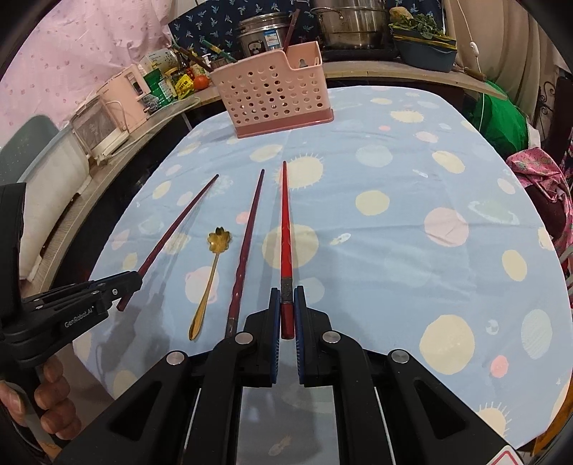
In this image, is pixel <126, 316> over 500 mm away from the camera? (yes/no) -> No
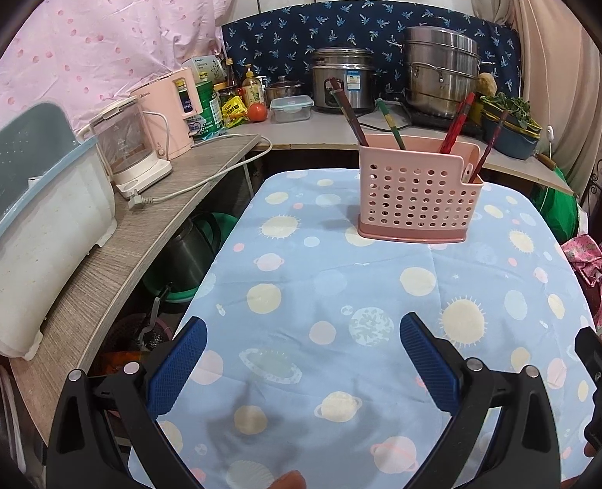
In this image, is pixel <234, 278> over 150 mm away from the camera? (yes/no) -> Yes
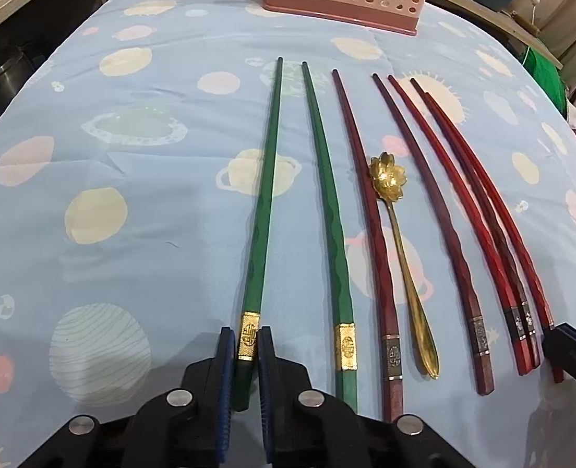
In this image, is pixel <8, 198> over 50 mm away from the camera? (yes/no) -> Yes
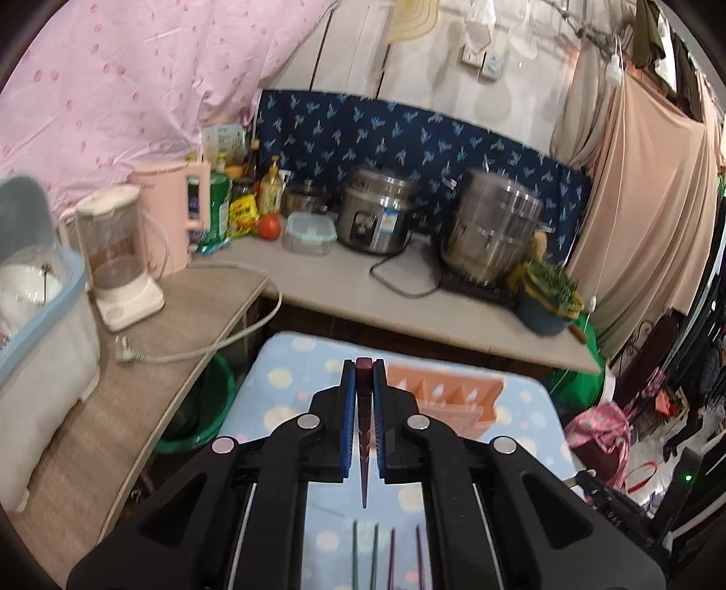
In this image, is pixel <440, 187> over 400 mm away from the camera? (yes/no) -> Yes
